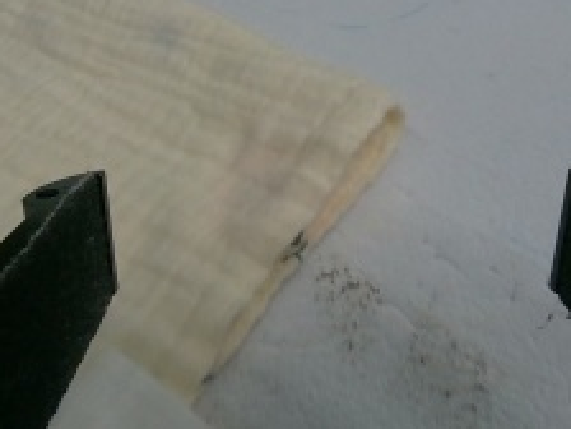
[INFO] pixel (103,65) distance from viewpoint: 0.189 m
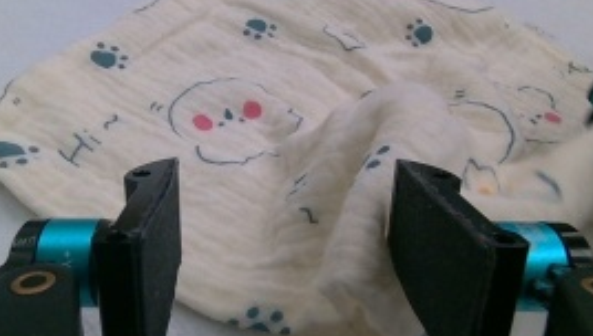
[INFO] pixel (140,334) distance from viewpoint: 0.071 m
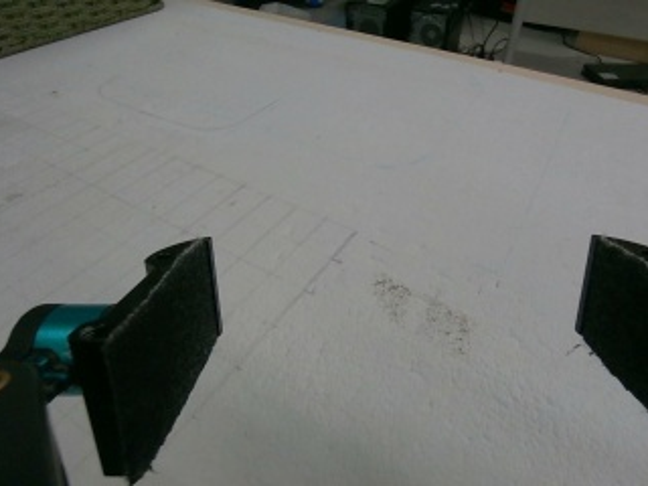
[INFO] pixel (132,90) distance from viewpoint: 0.371 m
